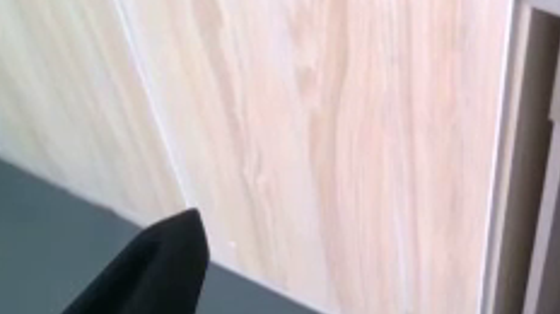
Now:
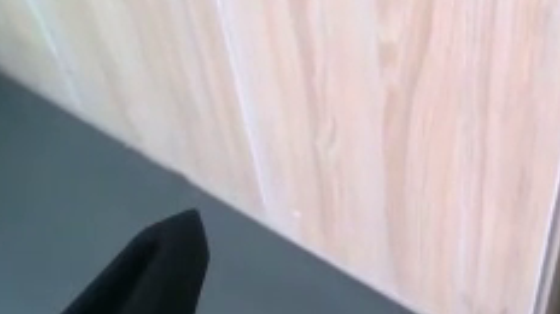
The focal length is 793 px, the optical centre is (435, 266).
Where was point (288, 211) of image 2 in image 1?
[222, 241]
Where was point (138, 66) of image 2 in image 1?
[52, 103]
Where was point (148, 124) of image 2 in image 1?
[69, 161]
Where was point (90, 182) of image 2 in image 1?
[14, 223]
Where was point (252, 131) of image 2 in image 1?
[176, 163]
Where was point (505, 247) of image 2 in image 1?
[444, 265]
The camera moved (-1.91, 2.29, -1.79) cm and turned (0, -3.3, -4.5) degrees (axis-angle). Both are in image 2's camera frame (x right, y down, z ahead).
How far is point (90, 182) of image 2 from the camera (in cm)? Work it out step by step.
Match in image 1: (14, 223)
Lens distortion: small
Without the rotation = (14, 223) rotated by (0, 3.3, 4.5) degrees = (75, 194)
Parallax in x = 75 - 90 = -15 px
Pixels from centre = 75 - 435 = -360 px
Depth = (focal length * move right - pixels from centre * move ahead) / parallax = (793 * (-1.91) - (-360) * (-1.79)) / (-15) = (-1514.63 - 644.4) / (-15) = -2159.03 / (-15) = 143.9 cm
